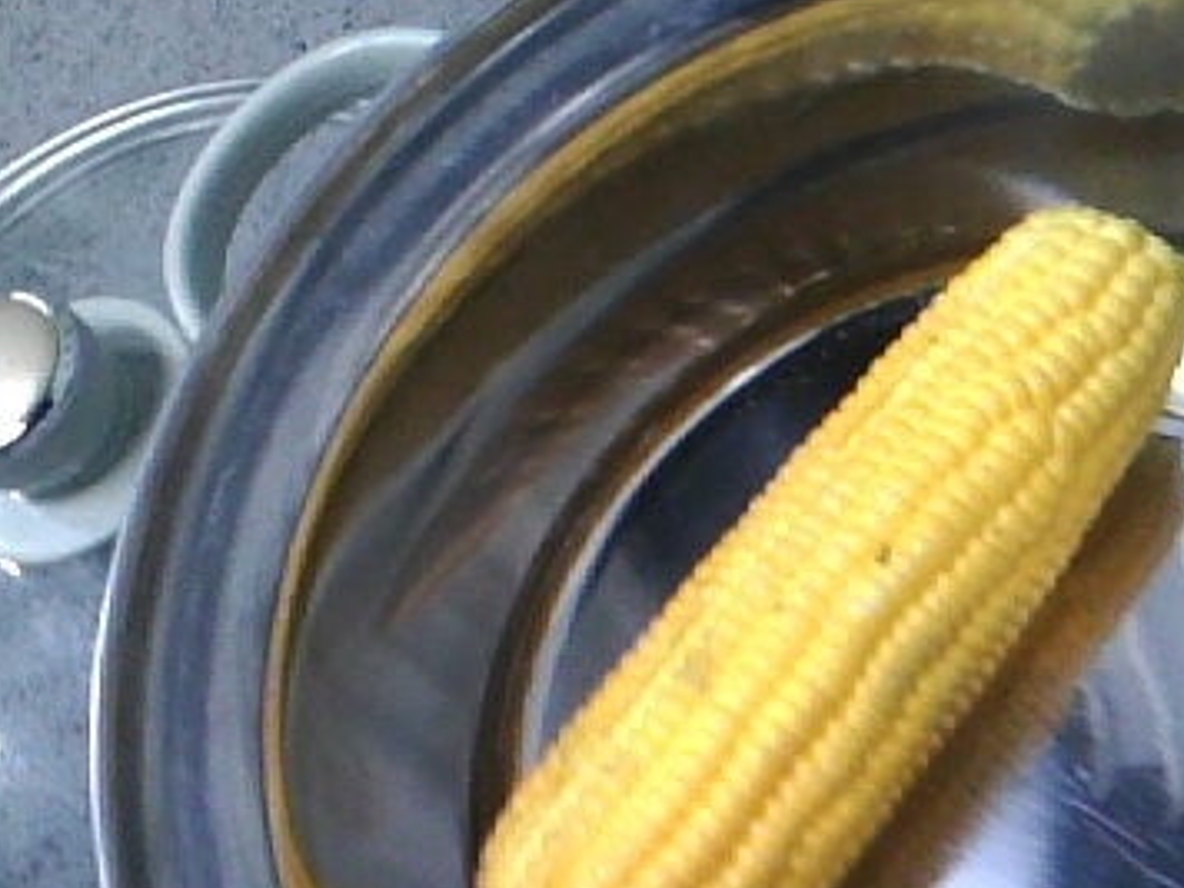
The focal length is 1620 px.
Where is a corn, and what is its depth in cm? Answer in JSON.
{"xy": [710, 793], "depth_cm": 24.1}
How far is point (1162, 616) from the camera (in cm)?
28.7
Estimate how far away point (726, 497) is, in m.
0.300
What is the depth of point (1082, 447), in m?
0.256
